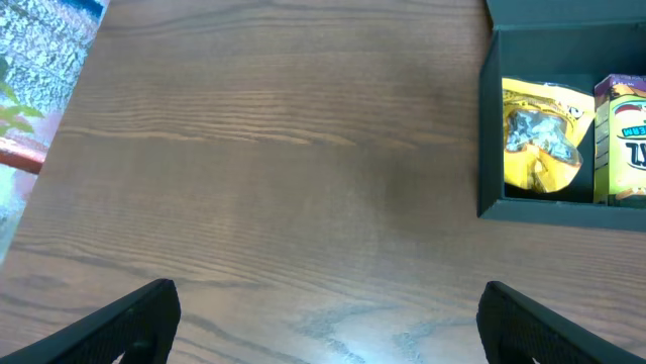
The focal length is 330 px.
- Of two statements, 'the box seen at column 568, row 41 is left of the centre' and 'the box seen at column 568, row 41 is right of the centre', which is true, the second or the first?
= the second
- Imagine wiping the image blank with a sideways stroke beginning at the left border. Does the box seen at column 568, row 41 vanish ahead of the centre point?
= no
